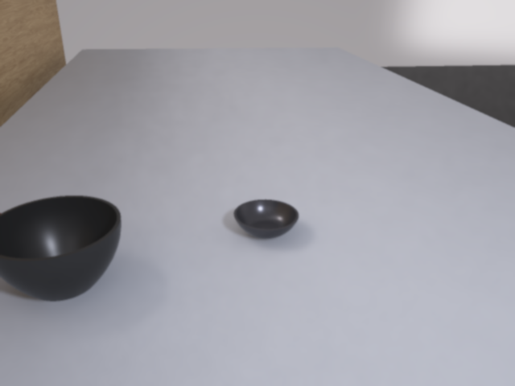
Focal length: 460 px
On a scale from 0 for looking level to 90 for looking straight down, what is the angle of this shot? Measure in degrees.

26 deg

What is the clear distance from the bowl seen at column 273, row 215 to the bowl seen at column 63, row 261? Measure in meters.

0.134 meters

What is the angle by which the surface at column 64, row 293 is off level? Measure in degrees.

55 deg

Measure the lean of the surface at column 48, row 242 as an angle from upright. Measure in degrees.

31 deg

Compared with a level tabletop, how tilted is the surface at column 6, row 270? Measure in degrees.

79 deg

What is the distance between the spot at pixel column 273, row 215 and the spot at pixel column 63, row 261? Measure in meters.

0.266 meters

